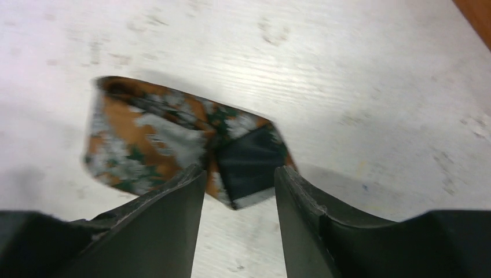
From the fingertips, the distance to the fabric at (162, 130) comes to 2 inches.
